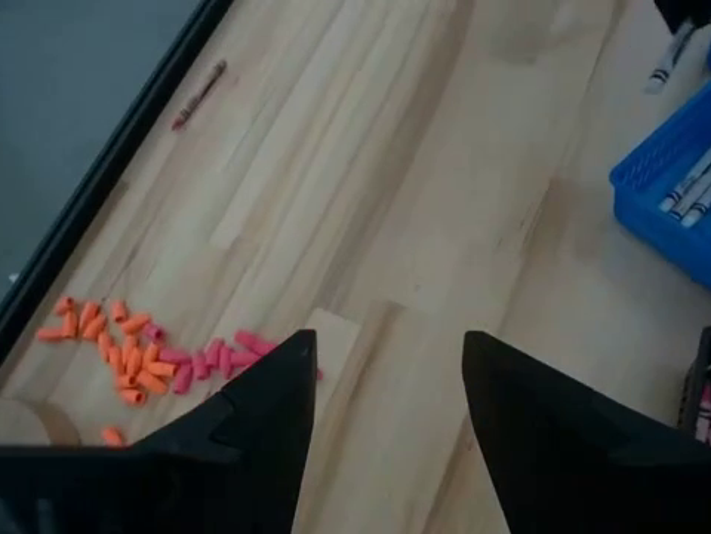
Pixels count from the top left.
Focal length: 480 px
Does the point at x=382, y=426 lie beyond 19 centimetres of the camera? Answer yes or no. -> yes
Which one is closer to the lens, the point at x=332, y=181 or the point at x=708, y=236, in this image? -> the point at x=708, y=236
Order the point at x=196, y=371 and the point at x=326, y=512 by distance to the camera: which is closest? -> the point at x=326, y=512
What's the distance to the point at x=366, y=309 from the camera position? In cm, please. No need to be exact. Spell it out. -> thirty-seven centimetres
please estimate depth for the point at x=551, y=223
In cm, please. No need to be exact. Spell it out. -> thirty-six centimetres
